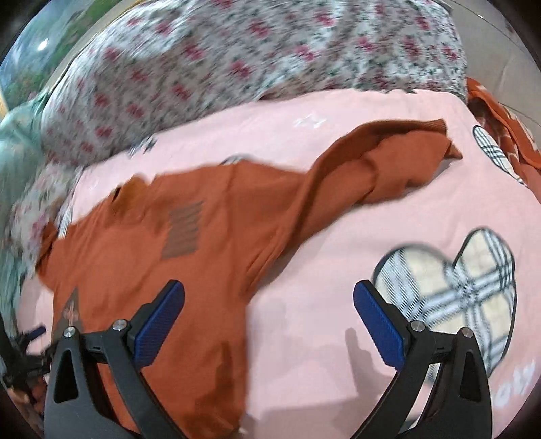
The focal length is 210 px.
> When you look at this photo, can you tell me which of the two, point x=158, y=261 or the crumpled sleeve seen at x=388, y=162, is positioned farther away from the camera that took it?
point x=158, y=261
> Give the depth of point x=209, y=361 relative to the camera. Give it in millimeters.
157
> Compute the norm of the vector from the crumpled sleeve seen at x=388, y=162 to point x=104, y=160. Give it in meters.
0.750
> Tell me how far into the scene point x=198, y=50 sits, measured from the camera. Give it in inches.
12.2
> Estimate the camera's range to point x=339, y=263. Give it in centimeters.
19.0
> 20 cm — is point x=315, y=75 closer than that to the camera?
No.
